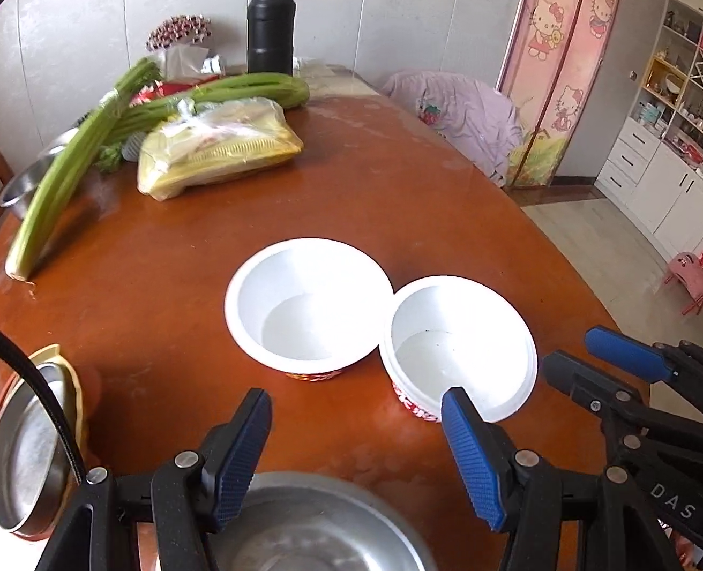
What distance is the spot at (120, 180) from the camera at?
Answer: approx. 0.393 m
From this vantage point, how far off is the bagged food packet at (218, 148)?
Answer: approx. 0.352 m
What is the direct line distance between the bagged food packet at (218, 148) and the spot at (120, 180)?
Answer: approx. 0.196 m
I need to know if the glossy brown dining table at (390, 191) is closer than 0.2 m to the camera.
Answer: no
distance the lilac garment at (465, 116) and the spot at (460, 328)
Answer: approx. 1.202 m
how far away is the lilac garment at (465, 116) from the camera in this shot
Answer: approx. 1.140 m
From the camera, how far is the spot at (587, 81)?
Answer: approx. 1.348 m
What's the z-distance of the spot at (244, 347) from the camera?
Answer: approx. 0.181 m
